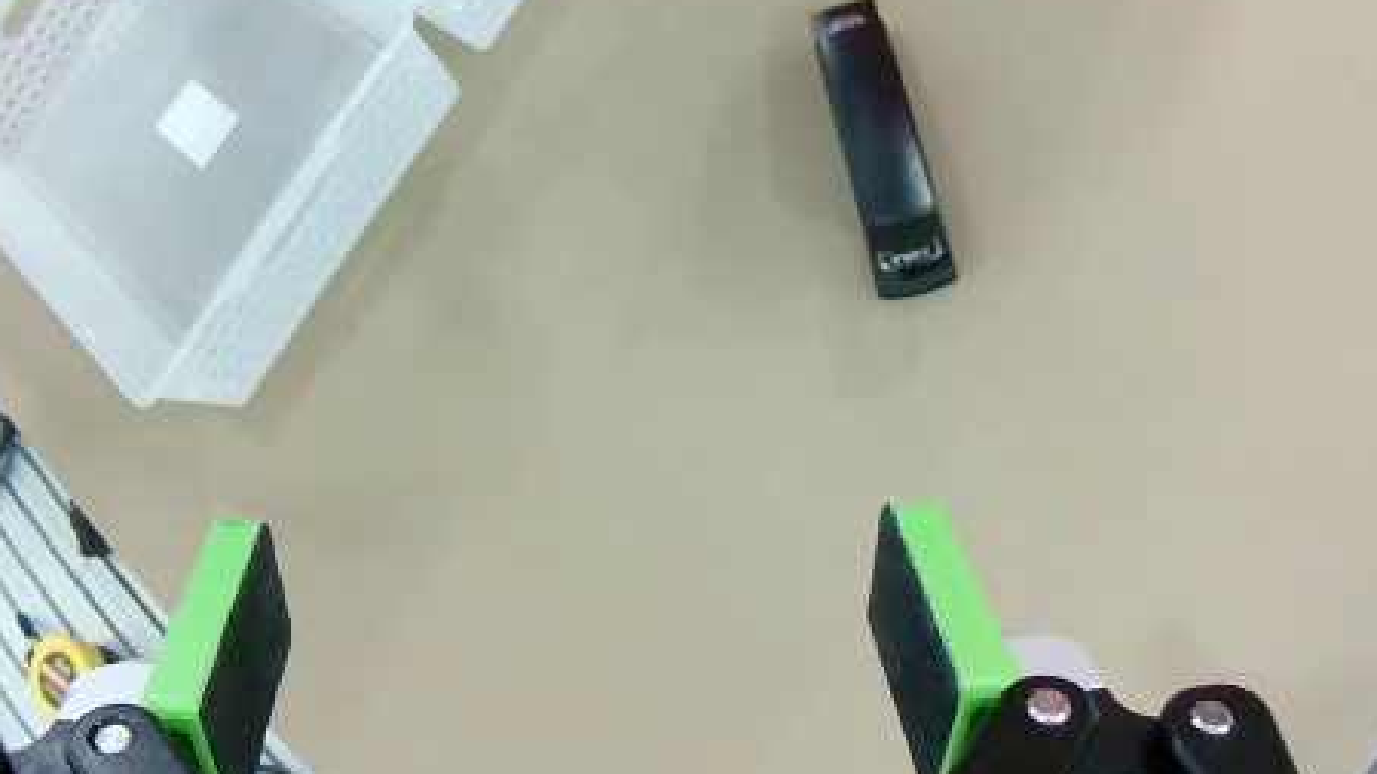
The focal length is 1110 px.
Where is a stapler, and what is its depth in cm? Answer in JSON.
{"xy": [882, 151], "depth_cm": 41.1}
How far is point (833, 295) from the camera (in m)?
0.443
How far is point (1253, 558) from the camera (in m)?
0.349
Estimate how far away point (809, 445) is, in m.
0.428
